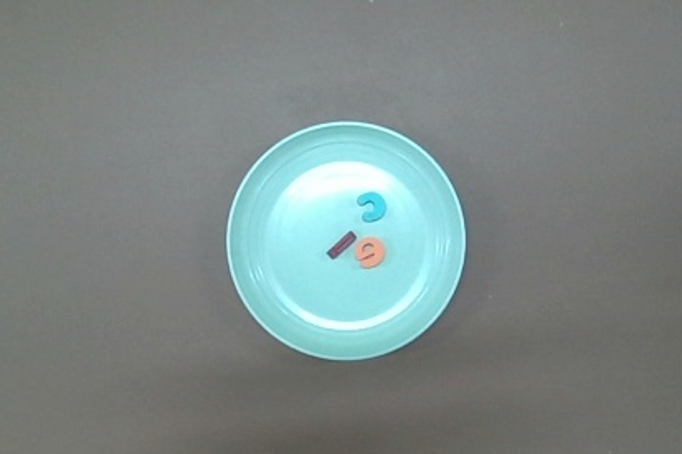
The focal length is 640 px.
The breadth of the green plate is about 200 millimeters.
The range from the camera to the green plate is 551 millimeters.
